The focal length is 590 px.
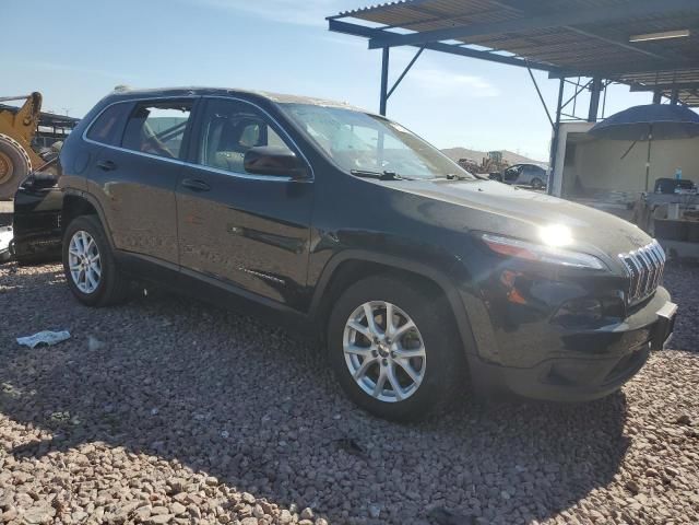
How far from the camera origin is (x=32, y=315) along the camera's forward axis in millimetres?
4750

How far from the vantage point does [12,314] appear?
4.77 meters

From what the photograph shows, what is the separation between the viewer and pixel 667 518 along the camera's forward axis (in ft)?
8.43

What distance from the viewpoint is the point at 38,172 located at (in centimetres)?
612

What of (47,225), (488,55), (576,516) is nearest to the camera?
(576,516)

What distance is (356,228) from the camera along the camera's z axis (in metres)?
3.18

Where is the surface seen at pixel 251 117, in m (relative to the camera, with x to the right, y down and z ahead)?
(-0.65, -0.96, 3.90)

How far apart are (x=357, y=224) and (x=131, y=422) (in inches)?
62.9

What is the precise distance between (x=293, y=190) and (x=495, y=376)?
1554 mm

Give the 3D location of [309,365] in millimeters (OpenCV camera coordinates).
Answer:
(-269, 697, 3955)

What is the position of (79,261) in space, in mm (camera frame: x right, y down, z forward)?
(-2313, -5, 5012)

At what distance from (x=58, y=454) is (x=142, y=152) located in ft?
8.03

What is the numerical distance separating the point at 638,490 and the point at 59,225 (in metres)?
5.61

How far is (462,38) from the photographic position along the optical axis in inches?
508

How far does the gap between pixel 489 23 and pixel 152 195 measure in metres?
10.2

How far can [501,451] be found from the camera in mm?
3035

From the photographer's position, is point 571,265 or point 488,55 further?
point 488,55

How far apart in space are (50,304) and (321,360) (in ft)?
8.54

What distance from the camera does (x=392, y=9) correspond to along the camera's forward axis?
11.8 m

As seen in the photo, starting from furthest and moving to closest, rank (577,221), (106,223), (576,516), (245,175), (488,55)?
(488,55)
(106,223)
(245,175)
(577,221)
(576,516)

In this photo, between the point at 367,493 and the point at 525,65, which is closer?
the point at 367,493

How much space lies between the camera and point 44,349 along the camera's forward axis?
13.2ft

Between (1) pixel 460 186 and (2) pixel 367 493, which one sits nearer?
(2) pixel 367 493
